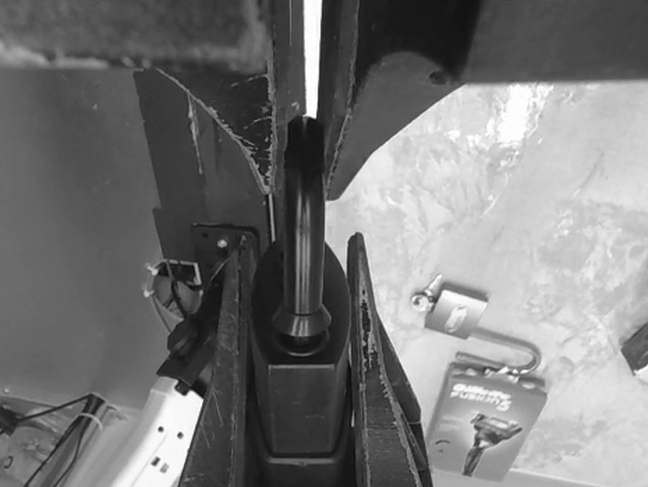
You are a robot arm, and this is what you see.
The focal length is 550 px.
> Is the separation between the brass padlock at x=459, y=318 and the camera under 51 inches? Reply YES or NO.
YES
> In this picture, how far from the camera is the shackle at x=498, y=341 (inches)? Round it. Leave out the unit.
23
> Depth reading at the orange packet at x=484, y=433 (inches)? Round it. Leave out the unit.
25
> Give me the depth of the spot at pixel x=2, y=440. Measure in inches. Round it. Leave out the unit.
34
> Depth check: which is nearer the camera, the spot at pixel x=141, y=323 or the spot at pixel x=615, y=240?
spot at pixel x=615, y=240
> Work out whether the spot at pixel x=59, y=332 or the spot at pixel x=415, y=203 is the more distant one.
spot at pixel x=59, y=332
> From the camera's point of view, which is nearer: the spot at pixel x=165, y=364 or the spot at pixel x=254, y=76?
spot at pixel x=254, y=76
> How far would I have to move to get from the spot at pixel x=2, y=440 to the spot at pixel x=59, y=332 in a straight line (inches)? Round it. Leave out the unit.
13
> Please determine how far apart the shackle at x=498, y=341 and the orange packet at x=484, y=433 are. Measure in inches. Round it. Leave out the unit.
5
